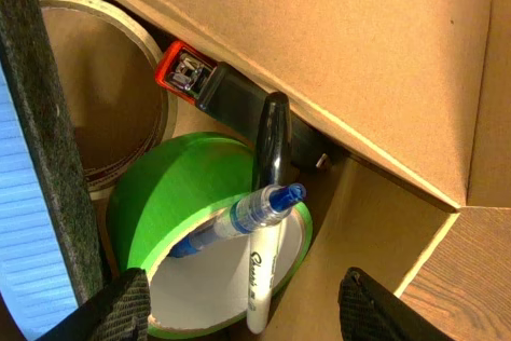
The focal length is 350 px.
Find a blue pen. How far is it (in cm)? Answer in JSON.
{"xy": [259, 212], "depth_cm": 11.2}
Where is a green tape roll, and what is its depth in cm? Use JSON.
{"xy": [187, 180], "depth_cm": 14.0}
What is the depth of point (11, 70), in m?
0.09
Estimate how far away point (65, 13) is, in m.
0.15
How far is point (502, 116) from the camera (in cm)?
13.6
